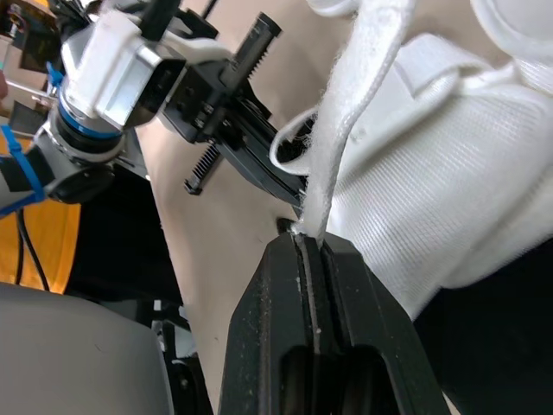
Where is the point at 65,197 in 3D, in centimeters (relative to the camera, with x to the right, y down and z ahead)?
(-21.1, -1.2, 32.8)

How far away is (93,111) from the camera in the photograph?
0.150 m

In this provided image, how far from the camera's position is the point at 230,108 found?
194 millimetres

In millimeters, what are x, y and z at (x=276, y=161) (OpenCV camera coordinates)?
(-2, -25, 174)

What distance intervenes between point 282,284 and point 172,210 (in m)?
0.301

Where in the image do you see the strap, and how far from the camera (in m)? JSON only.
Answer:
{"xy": [346, 111], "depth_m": 0.073}

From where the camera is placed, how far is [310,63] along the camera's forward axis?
0.247 m

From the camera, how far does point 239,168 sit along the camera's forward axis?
195 mm

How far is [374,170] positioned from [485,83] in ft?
0.183

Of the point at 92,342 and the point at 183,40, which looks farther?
the point at 92,342

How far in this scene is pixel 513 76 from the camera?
0.134 meters

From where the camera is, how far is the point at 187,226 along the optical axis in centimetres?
31.7

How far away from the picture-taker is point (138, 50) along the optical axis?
139mm

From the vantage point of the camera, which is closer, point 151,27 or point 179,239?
point 151,27

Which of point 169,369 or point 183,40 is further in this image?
point 169,369

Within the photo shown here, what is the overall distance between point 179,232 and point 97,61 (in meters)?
0.204

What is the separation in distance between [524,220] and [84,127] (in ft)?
0.974

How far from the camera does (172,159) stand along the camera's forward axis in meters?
0.371
